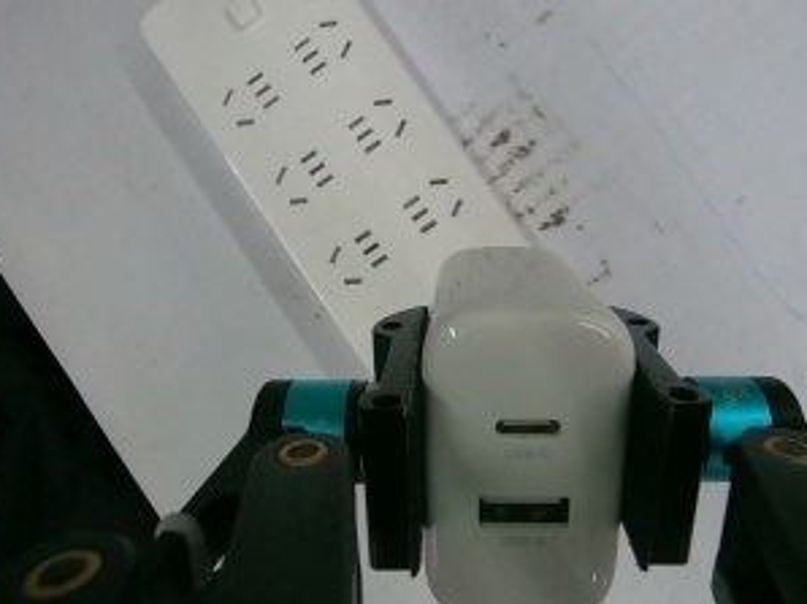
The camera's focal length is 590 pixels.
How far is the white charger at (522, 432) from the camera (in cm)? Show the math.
True size ≈ 3.0 cm
Endpoints: (426, 432), (624, 432)
Size in the image = 624 - 426 = 198 px
Distance from the camera = focal length * true size / size in the image = 590 * 3.0 / 198 = 8.9 cm
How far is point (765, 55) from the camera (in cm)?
26.8
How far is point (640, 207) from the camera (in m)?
0.27
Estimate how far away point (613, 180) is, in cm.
27.3
